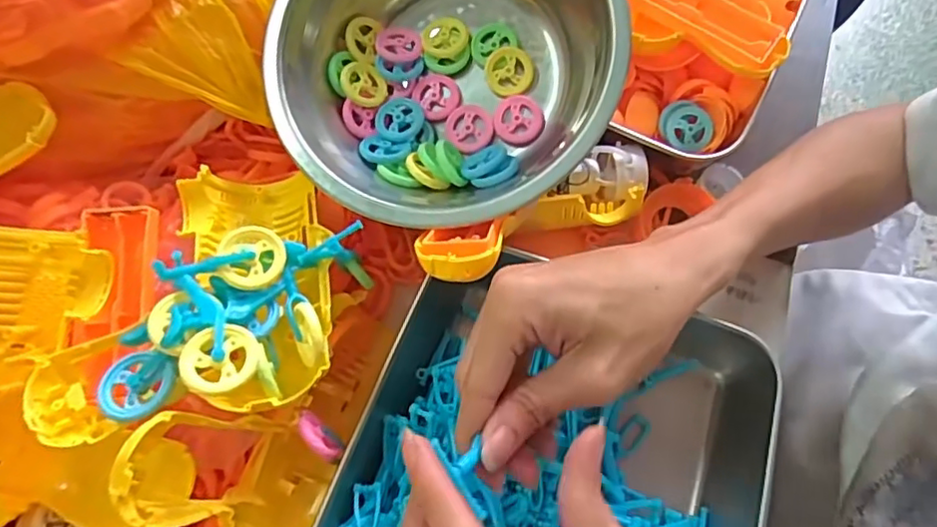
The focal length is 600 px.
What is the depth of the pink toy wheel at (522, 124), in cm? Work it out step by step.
Opposite edges: (520, 94), (520, 147)
Real span ≈ 3.3 cm
Span in pixels = 147 − 94 = 53 px
Depth = focal length × real span / span in pixels = 600 × 3.3 / 53 = 37.4 cm
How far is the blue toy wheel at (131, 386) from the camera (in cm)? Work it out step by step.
Opposite edges: (97, 385), (175, 385)
Real span ≈ 3.4 cm
Span in pixels = 175 − 97 = 78 px
Depth = focal length × real span / span in pixels = 600 × 3.4 / 78 = 26.2 cm
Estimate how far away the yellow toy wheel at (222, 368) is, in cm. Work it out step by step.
Opposite edges: (177, 360), (264, 360)
Real span ≈ 3.6 cm
Span in pixels = 264 − 177 = 87 px
Depth = focal length × real span / span in pixels = 600 × 3.6 / 87 = 24.8 cm
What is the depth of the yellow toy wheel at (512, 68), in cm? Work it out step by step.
Opposite edges: (507, 45), (507, 98)
Real span ≈ 3.3 cm
Span in pixels = 98 − 45 = 53 px
Depth = focal length × real span / span in pixels = 600 × 3.3 / 53 = 37.4 cm
